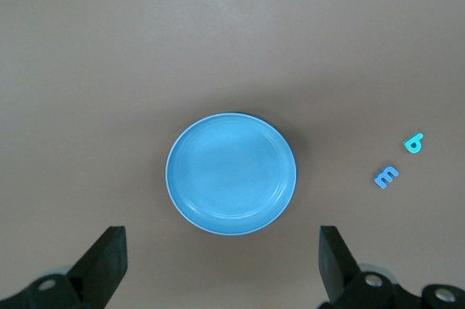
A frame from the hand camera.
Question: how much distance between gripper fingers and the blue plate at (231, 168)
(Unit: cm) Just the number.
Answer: 35

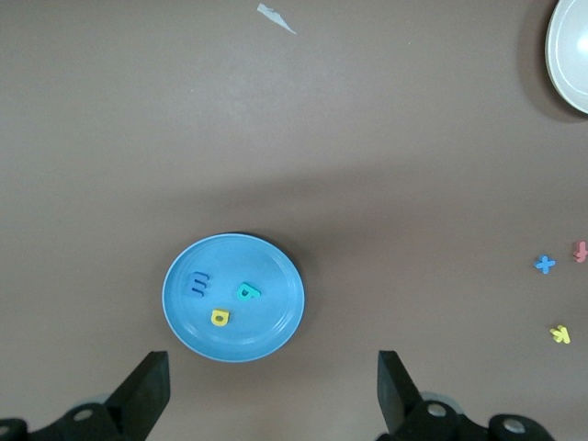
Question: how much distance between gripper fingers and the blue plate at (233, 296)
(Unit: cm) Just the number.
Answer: 37

